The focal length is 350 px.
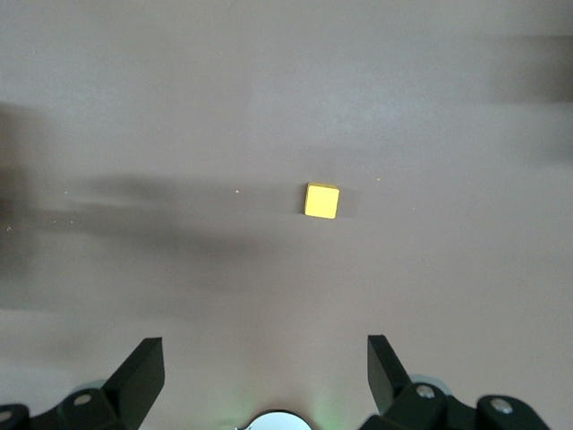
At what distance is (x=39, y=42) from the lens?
0.569 metres

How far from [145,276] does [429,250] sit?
1.750 ft

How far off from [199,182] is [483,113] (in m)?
0.499

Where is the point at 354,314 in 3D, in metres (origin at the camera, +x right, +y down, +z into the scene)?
(0.125, 0.189, 0.664)

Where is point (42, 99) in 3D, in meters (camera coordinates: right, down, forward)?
(-0.423, -0.200, 0.590)

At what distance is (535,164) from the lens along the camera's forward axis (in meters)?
0.589

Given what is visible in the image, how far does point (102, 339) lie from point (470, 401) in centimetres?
75.8

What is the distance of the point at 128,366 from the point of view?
0.123 metres

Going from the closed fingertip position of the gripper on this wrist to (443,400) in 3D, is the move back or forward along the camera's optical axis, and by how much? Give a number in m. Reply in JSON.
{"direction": "back", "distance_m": 0.063}

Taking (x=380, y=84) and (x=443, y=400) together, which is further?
(x=380, y=84)

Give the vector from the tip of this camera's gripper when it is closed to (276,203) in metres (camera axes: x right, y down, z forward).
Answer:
(-0.011, -0.082, 0.456)

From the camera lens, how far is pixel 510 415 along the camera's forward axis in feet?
0.302

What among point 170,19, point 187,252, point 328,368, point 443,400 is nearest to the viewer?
point 443,400

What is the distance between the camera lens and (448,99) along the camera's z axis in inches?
22.47

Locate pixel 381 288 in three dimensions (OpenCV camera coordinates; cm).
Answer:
(17.5, 13.6, 65.0)

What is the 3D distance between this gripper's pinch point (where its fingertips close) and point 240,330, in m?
0.547

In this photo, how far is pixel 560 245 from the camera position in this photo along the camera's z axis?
619 millimetres

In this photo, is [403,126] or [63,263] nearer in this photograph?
[403,126]

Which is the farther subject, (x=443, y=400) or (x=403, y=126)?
(x=403, y=126)

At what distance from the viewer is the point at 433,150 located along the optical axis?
59.0 cm

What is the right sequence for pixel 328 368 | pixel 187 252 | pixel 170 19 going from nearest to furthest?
pixel 170 19, pixel 187 252, pixel 328 368

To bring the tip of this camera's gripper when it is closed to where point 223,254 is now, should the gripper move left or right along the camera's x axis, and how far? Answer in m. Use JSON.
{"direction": "left", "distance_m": 0.111}

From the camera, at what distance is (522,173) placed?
1.946 feet

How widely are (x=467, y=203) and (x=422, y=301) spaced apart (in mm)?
199

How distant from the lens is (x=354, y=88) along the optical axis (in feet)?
1.876

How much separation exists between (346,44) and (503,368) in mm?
680

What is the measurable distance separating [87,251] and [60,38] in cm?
37.0
